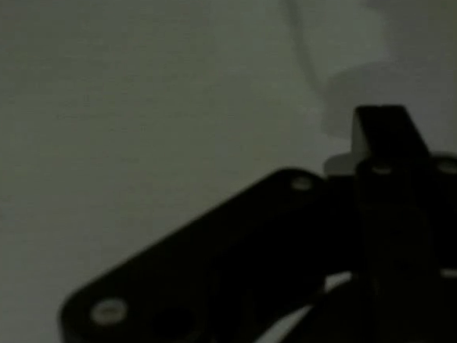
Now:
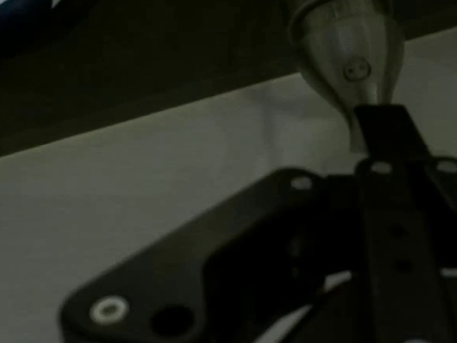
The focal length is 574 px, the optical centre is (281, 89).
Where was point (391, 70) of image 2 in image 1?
out of view
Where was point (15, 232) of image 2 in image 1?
[72, 2]
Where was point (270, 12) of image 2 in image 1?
out of view
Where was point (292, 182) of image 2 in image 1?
on the gripper
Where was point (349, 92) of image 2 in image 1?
out of view
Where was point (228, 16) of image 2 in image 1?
out of view
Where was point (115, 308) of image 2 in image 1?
on the gripper
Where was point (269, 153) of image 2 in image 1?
out of view
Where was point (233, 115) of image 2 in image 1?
out of view
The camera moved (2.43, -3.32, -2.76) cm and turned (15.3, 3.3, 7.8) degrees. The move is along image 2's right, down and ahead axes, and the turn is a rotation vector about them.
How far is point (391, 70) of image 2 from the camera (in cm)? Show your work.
In image 1: out of view, so can't triangulate
Estimated depth ~ 23.7 cm
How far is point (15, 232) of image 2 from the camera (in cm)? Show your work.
In image 1: (72, 2)
Lens distortion: small
Corrected for the turn = (72, 2) rotated by (-15.3, -3.3, -7.8) degrees = (34, 188)
Disparity in y = 188 - 232 = -44 px
Pixels from centre = 188 - 89 = 99 px
Depth = (focal length * move down - pixels from centre * move ahead) / disparity = (574 * (-3.32) - 99 * (-2.76)) / (-44) = (-1905.68 - (-273.24)) / (-44) = -1632.44 / (-44) = 37.1 cm
